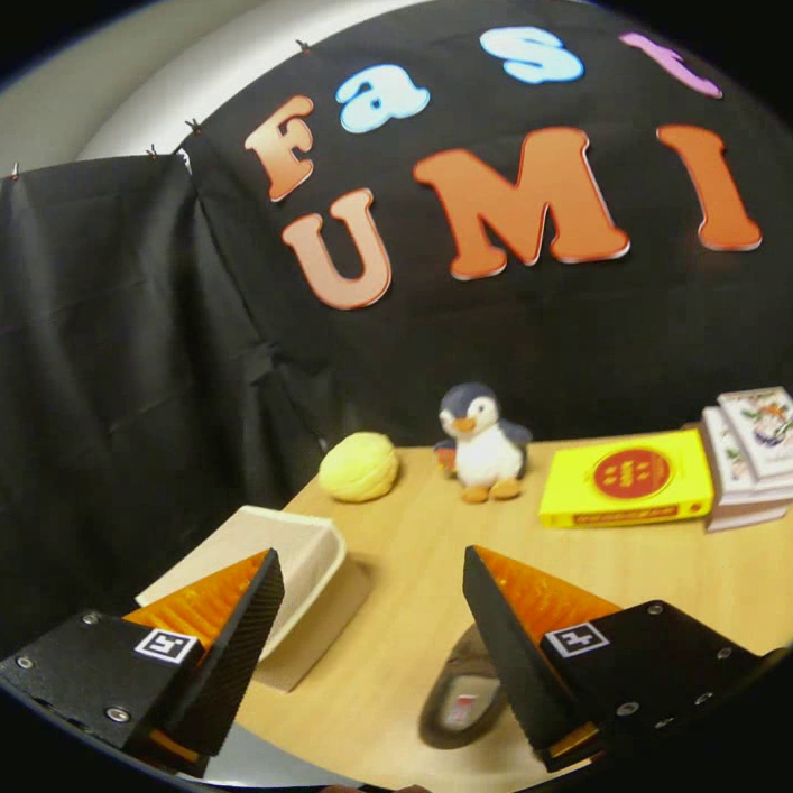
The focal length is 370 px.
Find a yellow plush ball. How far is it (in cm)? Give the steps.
Position in the image: (360, 460)
Endpoints: (320, 467), (398, 467)
Span in pixels = 398 - 320 = 78 px
Physical span ≈ 15.4 cm
Depth = focal length × physical span / span in pixels = 370 × 15.4 / 78 = 73.1 cm
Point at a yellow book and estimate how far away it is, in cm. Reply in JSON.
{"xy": [629, 480], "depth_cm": 42.0}
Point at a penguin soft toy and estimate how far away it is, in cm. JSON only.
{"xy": [480, 452], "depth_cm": 56.8}
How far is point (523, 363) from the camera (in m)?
0.807
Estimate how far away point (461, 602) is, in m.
0.405
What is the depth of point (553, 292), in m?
0.677
